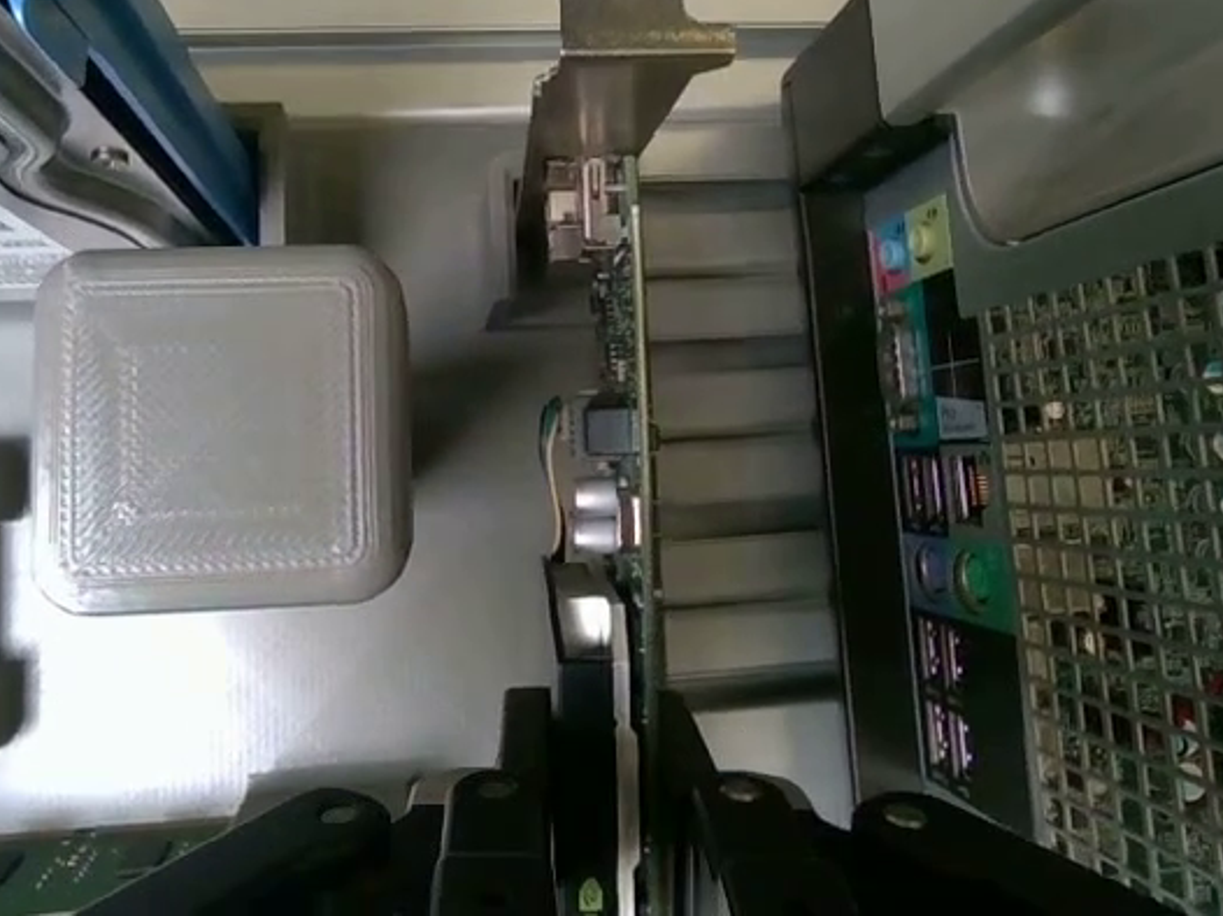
Would a finger opening of 50 mm be too small for the grey square block seen at column 222, row 428? Return JSON.
Answer: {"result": false}
Does the grey square block seen at column 222, row 428 have to move left or right to be centred horizontally in the picture? Return JSON.
Answer: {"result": "right"}
